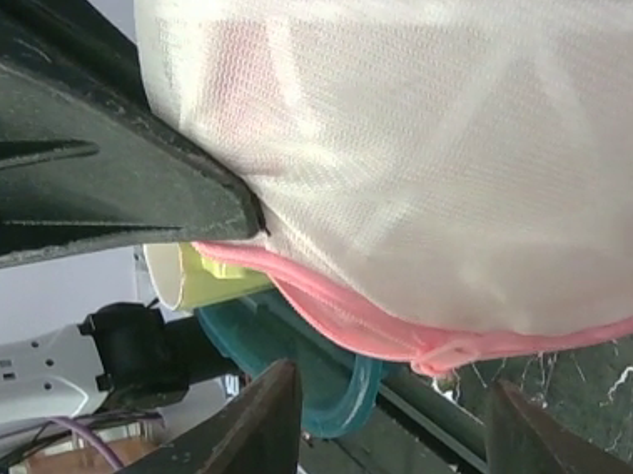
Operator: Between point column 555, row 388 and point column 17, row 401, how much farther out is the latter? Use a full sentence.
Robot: In this image, point column 17, row 401 is behind point column 555, row 388 by roughly 164 mm.
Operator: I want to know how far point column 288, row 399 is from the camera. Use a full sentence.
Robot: Point column 288, row 399 has a depth from the camera of 131 mm.
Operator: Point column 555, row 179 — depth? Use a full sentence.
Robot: Point column 555, row 179 appears at a camera distance of 122 mm.
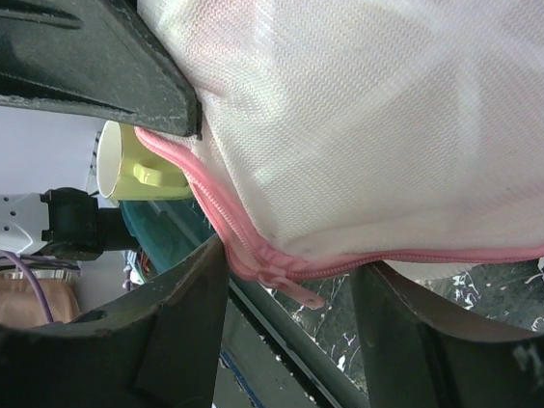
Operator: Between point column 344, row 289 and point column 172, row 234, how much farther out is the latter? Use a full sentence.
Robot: In this image, point column 172, row 234 is behind point column 344, row 289 by roughly 188 mm.
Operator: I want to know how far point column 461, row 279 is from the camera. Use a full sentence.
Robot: Point column 461, row 279 has a depth from the camera of 235 mm.
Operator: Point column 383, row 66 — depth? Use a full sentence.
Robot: Point column 383, row 66 appears at a camera distance of 81 mm.
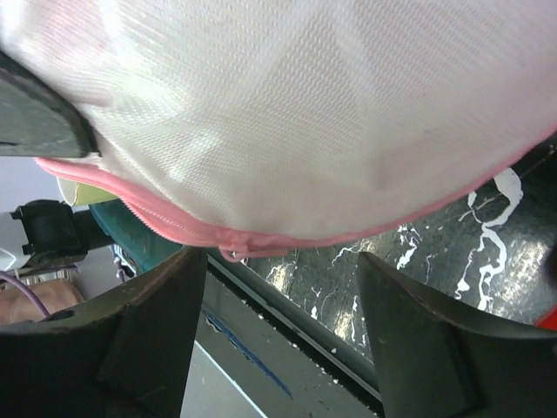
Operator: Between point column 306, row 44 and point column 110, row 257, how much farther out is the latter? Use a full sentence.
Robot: In this image, point column 110, row 257 is behind point column 306, row 44 by roughly 564 mm.
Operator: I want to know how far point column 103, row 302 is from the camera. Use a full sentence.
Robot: Point column 103, row 302 has a depth from the camera of 88 mm.
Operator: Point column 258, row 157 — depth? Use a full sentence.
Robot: Point column 258, row 157 appears at a camera distance of 87 mm.
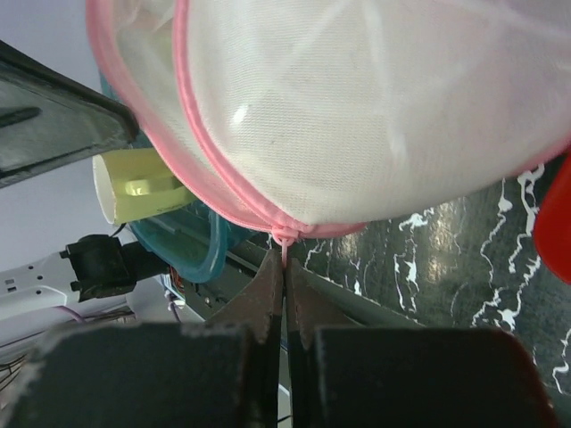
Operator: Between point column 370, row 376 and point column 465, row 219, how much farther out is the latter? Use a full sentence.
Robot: In this image, point column 465, row 219 is behind point column 370, row 376 by roughly 188 mm.
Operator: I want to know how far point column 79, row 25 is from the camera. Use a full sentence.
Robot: Point column 79, row 25 has a depth from the camera of 667 mm.
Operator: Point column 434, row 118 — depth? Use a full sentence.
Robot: Point column 434, row 118 appears at a camera distance of 109 mm.
